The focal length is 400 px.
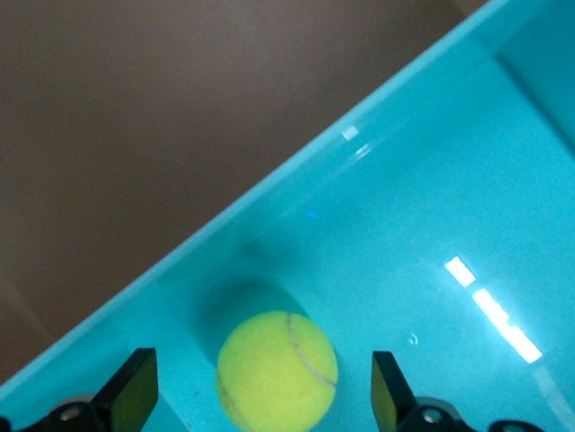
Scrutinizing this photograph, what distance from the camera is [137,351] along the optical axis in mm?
145

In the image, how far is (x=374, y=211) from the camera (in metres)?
0.238

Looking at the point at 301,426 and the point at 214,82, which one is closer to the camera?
the point at 301,426

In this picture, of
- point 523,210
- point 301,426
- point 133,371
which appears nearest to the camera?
point 133,371

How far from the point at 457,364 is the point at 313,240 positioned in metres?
0.116

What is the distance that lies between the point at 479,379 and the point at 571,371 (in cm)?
5.4

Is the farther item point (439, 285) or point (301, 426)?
point (439, 285)

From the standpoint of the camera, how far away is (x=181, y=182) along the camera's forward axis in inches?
9.58

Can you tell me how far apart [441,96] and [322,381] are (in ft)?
0.566

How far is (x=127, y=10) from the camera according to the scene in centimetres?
24.0

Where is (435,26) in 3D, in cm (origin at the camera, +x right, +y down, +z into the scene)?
(8.6, -11.0, 22.9)

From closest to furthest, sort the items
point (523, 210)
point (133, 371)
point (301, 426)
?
1. point (133, 371)
2. point (301, 426)
3. point (523, 210)

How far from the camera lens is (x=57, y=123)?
246 millimetres

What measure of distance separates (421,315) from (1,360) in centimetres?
26.7

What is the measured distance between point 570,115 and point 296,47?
158 mm

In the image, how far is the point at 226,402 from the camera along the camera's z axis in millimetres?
203

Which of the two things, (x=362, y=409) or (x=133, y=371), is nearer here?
(x=133, y=371)

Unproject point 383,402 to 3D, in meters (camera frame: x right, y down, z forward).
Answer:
(0.031, 0.060, 0.127)

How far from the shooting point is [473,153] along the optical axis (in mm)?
233

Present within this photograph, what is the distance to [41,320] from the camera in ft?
0.832

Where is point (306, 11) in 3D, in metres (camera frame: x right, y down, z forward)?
(0.011, -0.120, 0.233)

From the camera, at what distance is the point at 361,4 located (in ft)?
0.758

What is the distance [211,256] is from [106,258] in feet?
0.274
